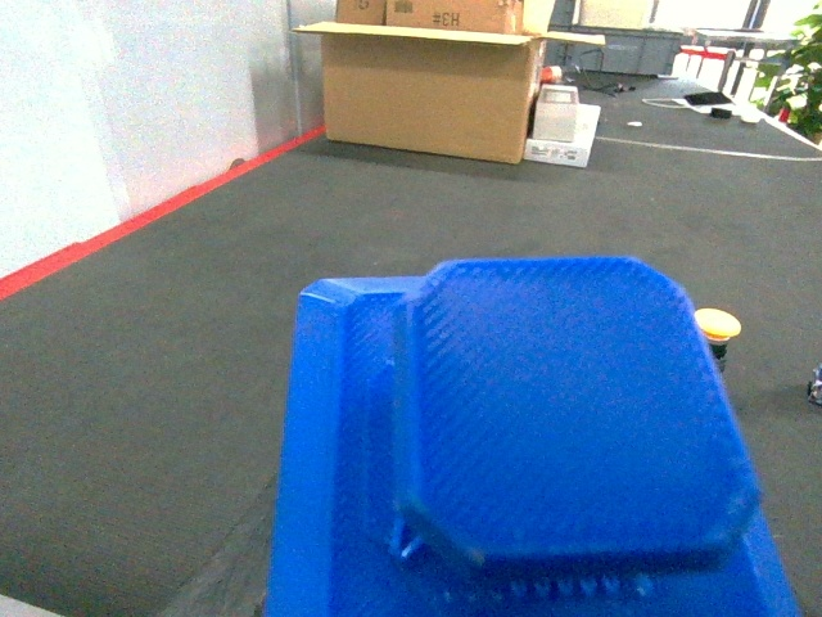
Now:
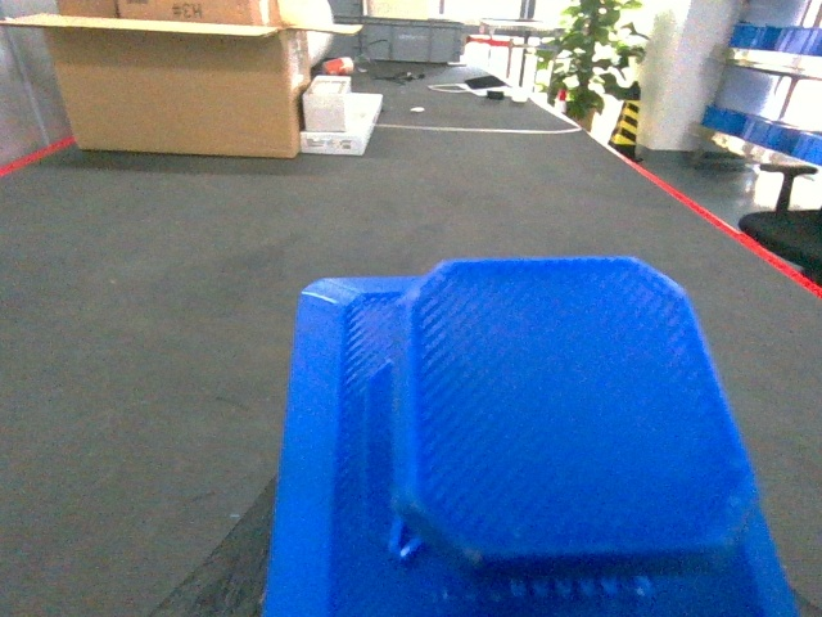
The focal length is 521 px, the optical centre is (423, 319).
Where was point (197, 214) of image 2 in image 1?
[435, 209]
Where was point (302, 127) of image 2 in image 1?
[529, 135]
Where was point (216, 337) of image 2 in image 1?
hidden
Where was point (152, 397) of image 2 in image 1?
hidden
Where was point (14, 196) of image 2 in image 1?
[283, 177]
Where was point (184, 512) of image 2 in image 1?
hidden
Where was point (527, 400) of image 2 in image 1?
on the gripper
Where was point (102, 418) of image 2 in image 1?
hidden
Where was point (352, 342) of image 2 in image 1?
moved
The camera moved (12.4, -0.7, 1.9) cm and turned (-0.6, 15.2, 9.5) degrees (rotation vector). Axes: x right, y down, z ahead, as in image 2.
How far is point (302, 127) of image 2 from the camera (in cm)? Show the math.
Match in image 1: (529, 135)
Lens distortion: small
Corrected for the turn = (529, 135) rotated by (0.6, -15.2, -9.5) degrees = (358, 127)
Parallax in x = 358 − 302 = 56 px
Pixels from centre = 358 − 423 = -65 px
Depth = (focal length × move right − pixels from centre × move ahead) ÷ parallax = (521 × 12.4 − (-65) × 1.9) ÷ 56 = (6460.4 − (-123.5)) ÷ 56 = 6583.9 ÷ 56 = 117.6 cm
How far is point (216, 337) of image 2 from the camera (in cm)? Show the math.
Match in image 1: hidden, so can't triangulate
Estimated depth ≈ 54.7 cm
